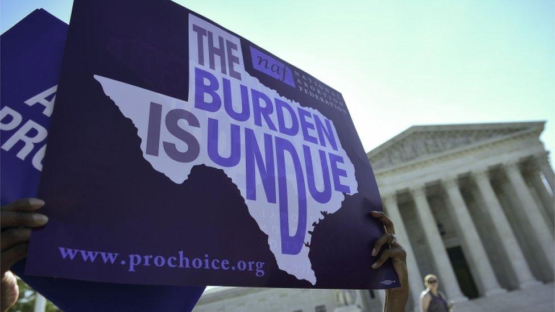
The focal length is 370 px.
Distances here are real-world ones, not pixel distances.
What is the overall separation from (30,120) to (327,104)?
7.45ft

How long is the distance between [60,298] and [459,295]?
111ft

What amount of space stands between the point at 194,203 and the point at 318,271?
857 millimetres

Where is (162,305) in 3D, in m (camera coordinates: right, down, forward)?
(-0.64, 0.83, 2.04)

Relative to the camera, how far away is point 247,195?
7.02 ft

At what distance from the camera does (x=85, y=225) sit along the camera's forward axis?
1543mm

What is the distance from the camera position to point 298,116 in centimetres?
288

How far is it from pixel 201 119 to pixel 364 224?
54.6 inches

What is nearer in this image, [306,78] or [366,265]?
[366,265]

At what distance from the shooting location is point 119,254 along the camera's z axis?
157 centimetres

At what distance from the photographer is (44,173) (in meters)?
1.50

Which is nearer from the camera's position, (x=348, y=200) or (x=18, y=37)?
(x=18, y=37)

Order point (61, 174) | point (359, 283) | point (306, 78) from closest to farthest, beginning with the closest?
point (61, 174) → point (359, 283) → point (306, 78)

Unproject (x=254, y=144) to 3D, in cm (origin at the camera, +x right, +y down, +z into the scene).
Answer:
(-15, -7, 238)

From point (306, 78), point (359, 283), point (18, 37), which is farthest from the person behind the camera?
point (306, 78)

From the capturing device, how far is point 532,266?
33.4 metres

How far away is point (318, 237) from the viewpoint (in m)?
2.33

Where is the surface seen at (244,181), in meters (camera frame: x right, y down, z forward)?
(-0.20, 0.15, 2.17)

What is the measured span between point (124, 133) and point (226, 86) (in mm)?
854

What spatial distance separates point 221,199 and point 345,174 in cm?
118

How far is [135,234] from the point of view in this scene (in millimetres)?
1651

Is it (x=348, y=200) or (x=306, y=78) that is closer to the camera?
(x=348, y=200)

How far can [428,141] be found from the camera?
35781 millimetres
